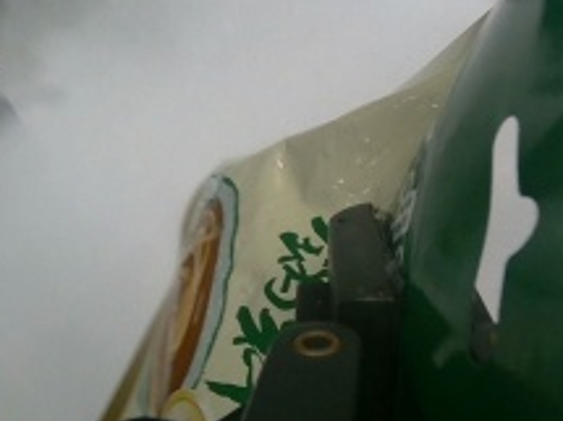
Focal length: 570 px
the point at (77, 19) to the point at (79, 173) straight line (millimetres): 96
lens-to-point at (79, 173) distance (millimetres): 243
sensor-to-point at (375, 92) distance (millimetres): 228
